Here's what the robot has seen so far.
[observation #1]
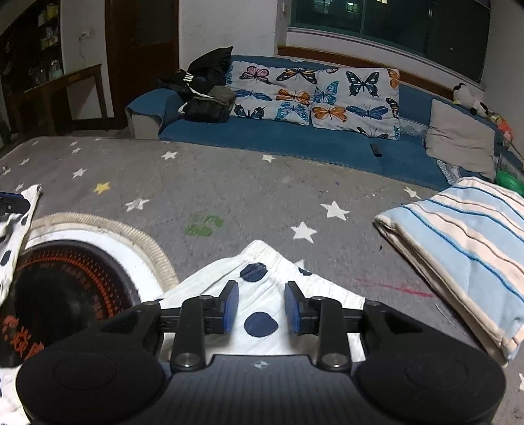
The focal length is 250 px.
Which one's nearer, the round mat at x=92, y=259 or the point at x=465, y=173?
round mat at x=92, y=259
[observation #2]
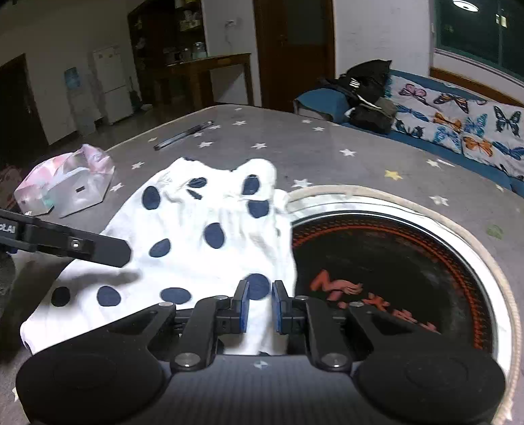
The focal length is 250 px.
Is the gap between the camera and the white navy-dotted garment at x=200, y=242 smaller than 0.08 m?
No
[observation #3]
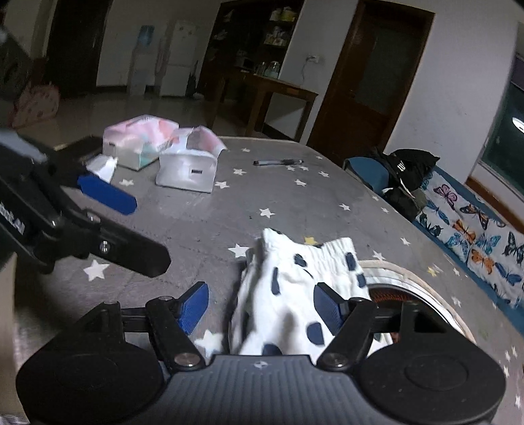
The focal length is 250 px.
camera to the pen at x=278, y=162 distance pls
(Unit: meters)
0.6
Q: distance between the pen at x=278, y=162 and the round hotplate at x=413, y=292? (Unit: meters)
0.4
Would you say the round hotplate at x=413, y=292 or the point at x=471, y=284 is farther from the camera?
point at x=471, y=284
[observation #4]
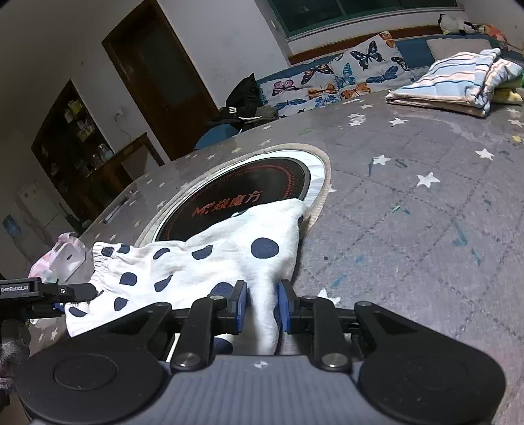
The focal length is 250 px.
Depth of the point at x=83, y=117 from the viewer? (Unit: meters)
2.8
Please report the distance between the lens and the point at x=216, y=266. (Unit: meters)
0.2
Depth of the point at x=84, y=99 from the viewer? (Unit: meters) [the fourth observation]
2.5
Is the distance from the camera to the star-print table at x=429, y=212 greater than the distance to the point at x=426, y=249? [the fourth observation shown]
Yes
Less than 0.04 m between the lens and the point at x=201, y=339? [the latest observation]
No
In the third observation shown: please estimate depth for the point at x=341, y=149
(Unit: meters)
2.5
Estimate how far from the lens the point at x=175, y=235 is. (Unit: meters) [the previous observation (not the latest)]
0.3
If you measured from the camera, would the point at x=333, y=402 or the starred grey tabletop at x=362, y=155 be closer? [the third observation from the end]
point at x=333, y=402
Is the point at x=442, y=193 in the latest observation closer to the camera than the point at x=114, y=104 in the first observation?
Yes
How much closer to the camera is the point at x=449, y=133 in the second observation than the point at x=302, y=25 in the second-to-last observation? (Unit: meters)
1.3
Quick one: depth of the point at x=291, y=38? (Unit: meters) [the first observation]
1.9
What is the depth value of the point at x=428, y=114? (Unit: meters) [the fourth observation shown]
0.3
